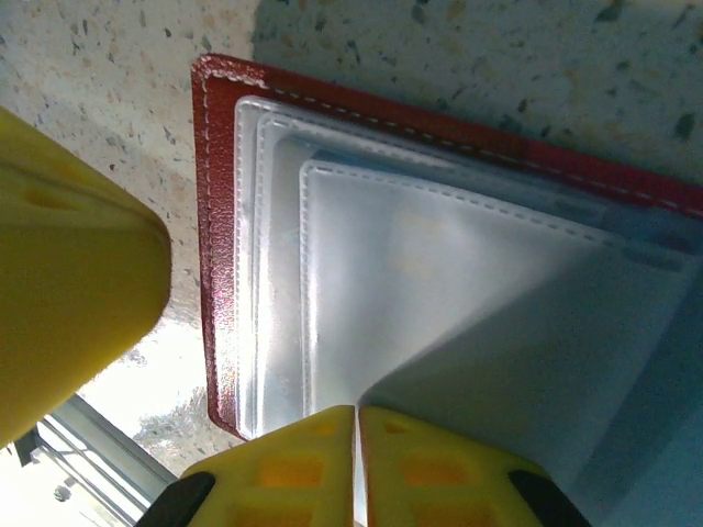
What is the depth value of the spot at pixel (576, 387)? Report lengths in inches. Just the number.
2.6
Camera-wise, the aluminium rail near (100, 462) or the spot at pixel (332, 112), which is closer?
spot at pixel (332, 112)
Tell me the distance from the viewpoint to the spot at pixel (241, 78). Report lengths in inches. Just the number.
3.1
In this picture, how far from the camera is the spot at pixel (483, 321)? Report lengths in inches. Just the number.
2.7
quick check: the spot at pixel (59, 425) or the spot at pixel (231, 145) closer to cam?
spot at pixel (231, 145)
